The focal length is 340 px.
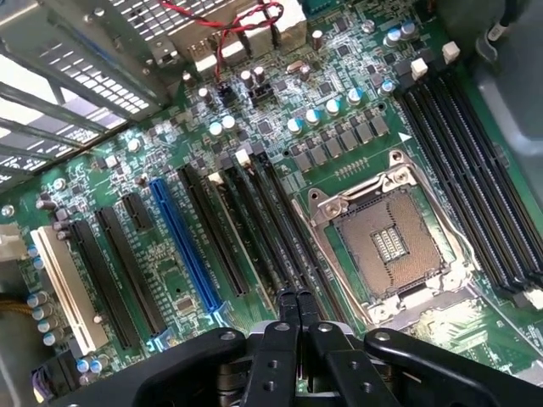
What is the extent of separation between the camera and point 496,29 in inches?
6.84

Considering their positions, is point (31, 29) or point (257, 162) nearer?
point (31, 29)

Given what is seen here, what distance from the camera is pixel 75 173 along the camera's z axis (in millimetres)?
225

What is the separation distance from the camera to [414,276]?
202 millimetres

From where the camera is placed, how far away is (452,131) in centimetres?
20.2

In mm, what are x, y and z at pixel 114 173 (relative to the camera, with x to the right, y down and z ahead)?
(-105, -23, 223)

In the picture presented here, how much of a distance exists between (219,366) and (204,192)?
135 mm

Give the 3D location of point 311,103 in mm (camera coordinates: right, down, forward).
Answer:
(26, -66, 212)

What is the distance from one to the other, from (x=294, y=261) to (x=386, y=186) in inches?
2.87

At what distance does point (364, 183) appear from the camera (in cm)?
20.6

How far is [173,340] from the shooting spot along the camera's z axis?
0.214 meters

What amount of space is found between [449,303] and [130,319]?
19.8 centimetres

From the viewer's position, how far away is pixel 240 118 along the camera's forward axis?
0.216 metres

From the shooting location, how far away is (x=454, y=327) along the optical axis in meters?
0.202

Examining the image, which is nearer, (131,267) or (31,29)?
(31,29)

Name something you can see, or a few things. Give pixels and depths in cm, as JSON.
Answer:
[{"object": "CPU socket", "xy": [390, 242], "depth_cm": 20.5}]

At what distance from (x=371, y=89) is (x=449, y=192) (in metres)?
0.079
